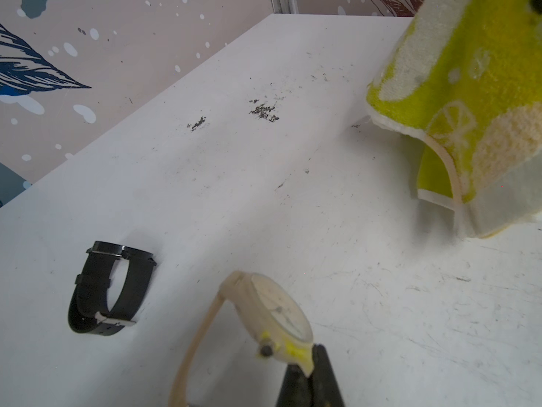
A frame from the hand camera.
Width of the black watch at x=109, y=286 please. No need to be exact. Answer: It's about 5 centimetres across.
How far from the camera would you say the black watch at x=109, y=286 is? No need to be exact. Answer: Approximately 21 centimetres.
